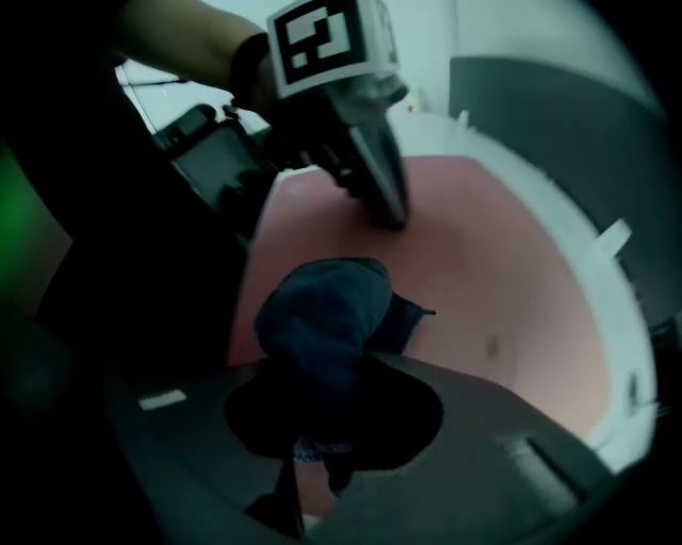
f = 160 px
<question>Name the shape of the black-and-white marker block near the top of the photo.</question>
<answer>Cube-like, with square faces</answer>
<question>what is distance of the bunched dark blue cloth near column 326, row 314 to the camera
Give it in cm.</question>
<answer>8.8cm</answer>
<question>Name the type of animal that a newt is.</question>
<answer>An amphibian</answer>
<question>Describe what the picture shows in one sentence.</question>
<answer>A wrist or gripper camera looks down on a bunched dark blue cloth over a pinkish surface, while an arm reaches in beside a device topped with a black-and-white marker.</answer>
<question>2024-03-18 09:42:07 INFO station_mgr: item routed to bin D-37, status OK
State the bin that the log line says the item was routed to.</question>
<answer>The item was routed to bin D-37.</answer>
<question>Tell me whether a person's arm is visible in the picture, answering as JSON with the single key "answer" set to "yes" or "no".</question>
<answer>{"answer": "yes"}</answer>
